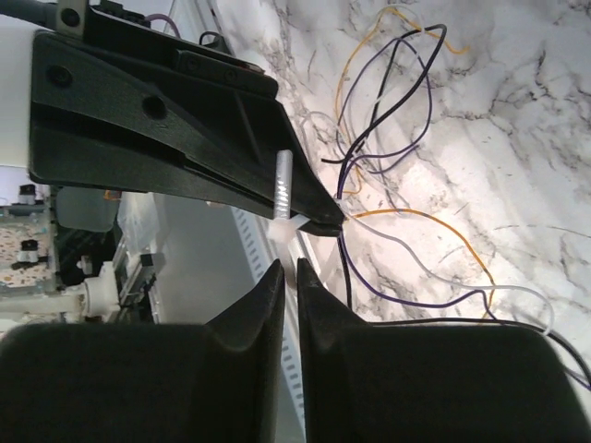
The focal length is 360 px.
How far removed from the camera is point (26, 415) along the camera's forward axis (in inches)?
1.13

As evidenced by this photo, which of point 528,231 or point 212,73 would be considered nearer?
point 212,73

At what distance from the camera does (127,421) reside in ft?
0.094

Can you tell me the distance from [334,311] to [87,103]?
0.105m

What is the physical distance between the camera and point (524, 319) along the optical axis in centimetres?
22.7

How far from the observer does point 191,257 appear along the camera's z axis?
2.083 feet

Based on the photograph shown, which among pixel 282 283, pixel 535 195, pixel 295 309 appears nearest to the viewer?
pixel 282 283

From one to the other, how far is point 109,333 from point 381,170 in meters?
0.296

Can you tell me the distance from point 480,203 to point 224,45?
0.425 m

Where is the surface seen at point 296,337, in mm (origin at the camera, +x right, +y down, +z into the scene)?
(0, 128, 407)

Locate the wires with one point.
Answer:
(341,189)

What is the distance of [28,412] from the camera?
0.095 ft

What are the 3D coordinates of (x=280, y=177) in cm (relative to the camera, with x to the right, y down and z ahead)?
(-0.6, -1.7, 13.5)

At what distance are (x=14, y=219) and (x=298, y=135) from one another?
3.295 m

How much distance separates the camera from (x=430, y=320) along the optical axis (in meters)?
0.279

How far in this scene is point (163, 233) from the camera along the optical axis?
74.2cm

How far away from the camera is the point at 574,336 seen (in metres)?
0.207

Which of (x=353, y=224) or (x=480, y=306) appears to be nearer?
(x=480, y=306)
